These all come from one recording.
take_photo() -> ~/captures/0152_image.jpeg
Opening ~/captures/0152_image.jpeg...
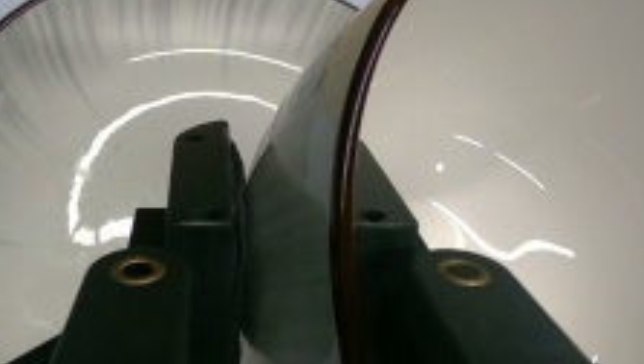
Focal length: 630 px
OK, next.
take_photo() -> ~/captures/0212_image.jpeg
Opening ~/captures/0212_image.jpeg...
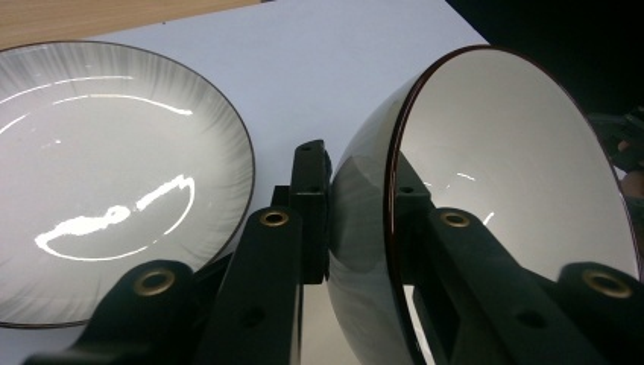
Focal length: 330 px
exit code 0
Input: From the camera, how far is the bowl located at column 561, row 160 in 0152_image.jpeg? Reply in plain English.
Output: Looks like 16.2 cm.
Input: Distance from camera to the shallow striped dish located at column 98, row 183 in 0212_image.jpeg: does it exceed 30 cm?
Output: no
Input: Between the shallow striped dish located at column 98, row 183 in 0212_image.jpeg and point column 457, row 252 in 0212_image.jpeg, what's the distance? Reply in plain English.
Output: Roughly 21.9 cm.
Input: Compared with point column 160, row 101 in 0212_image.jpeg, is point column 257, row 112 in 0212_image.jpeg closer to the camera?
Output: no
